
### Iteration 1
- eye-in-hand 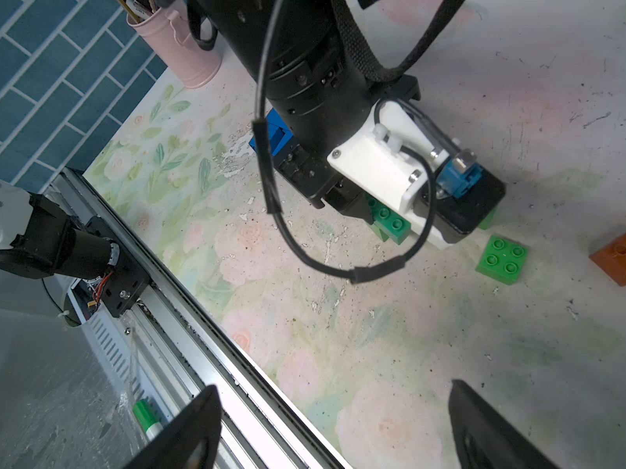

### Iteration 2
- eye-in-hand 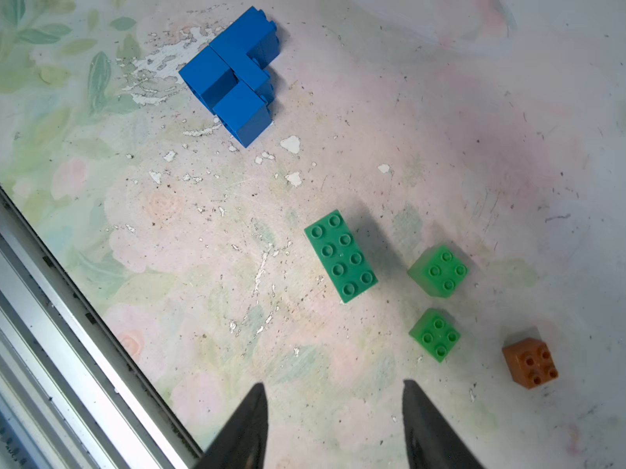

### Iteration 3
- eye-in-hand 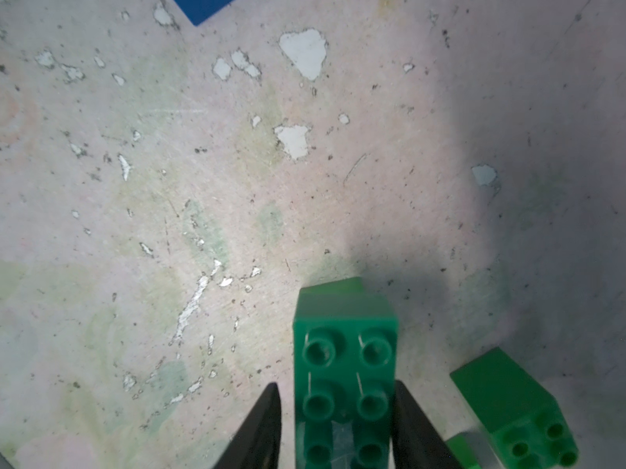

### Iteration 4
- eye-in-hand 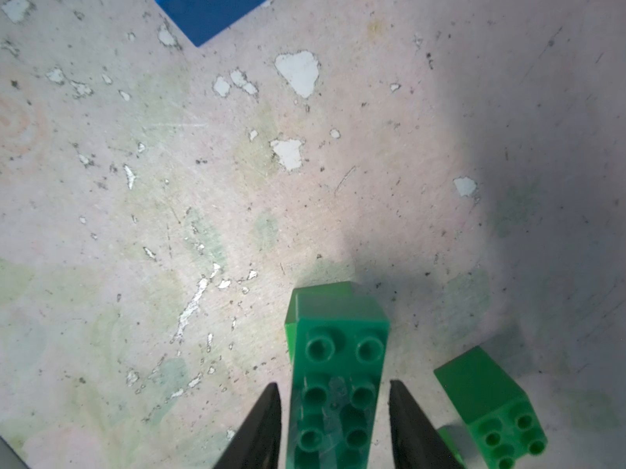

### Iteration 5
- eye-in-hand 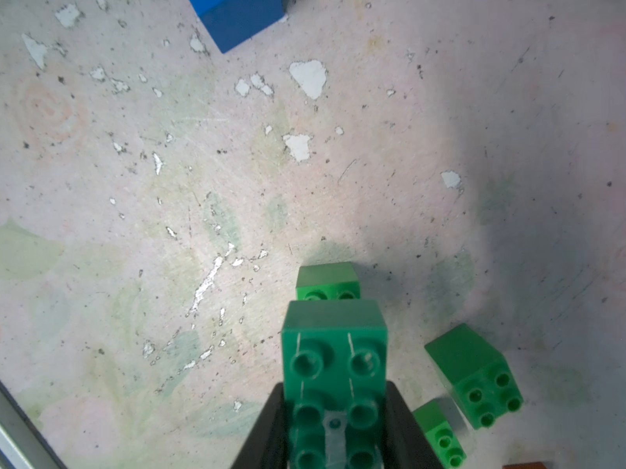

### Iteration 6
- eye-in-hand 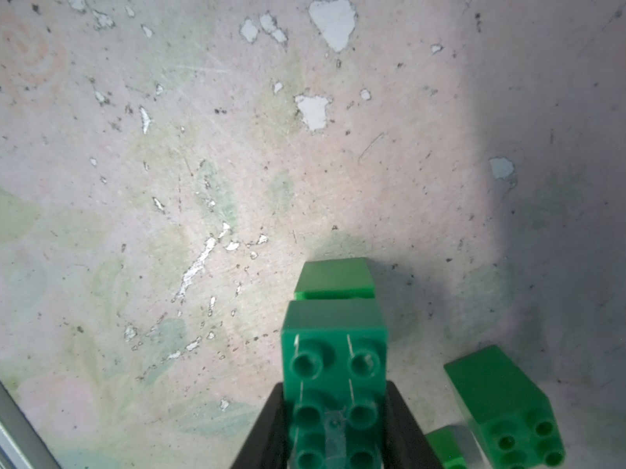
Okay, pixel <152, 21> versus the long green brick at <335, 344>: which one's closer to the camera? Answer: the long green brick at <335, 344>
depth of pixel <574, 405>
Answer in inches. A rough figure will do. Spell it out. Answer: six inches
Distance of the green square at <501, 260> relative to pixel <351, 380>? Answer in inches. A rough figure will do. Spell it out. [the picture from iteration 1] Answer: seven inches
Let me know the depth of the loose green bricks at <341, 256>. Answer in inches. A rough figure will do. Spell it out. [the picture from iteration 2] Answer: eight inches
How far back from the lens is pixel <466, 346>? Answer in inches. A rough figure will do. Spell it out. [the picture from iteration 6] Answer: six inches
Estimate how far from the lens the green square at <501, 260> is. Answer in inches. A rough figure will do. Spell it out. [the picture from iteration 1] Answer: nine inches
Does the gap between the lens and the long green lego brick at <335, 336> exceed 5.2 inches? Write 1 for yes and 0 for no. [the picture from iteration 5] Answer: 0
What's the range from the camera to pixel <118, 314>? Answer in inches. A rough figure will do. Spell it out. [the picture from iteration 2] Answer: eleven inches
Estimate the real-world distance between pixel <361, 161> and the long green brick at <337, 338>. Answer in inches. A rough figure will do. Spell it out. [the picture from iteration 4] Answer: four inches
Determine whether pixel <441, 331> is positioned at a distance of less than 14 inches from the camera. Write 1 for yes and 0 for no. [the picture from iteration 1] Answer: 1
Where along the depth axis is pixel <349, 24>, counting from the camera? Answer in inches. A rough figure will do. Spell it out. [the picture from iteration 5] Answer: six inches
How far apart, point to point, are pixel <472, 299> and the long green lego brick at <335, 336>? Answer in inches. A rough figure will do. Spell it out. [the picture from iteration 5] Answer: five inches
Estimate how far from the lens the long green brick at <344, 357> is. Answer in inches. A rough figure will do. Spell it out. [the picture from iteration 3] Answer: three inches
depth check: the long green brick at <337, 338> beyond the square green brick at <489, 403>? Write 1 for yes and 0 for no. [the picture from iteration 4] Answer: 0
